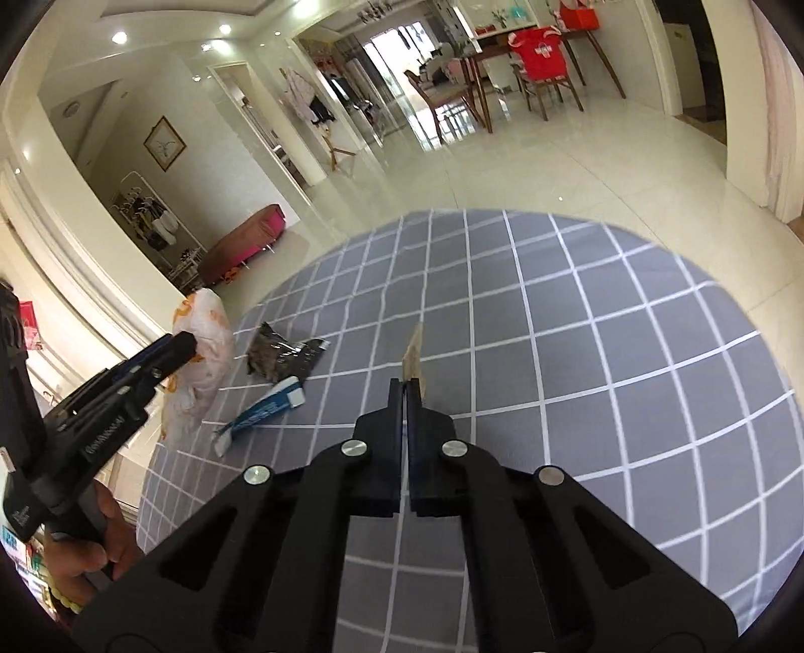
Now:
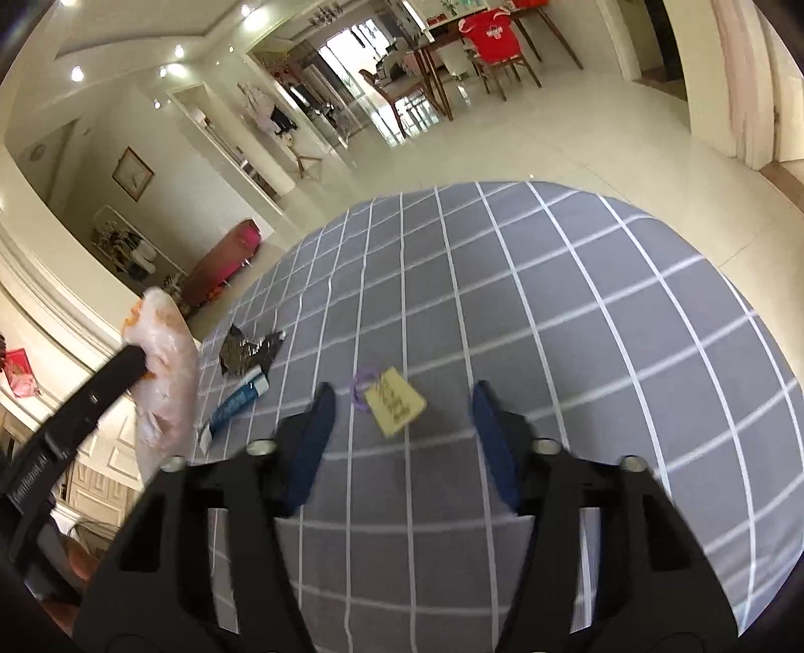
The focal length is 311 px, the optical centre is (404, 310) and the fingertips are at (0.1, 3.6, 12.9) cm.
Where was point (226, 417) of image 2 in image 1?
[250, 424]
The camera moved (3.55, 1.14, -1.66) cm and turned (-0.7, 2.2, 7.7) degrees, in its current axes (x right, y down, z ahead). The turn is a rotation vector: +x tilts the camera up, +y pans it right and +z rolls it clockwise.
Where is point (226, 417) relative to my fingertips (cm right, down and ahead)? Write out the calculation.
In image 1: (250, 424)
Lens distortion: too large to triangulate
Depth by eye ~ 20.5 cm
Right of the camera ~ -14.1 cm
Down from the camera ~ 8.4 cm
Offset = (right, down, depth) - fingertips = (-14.1, 8.4, 20.5) - (0.1, 3.6, 12.9) = (-14.2, 4.8, 7.6) cm
Between the fingers? no
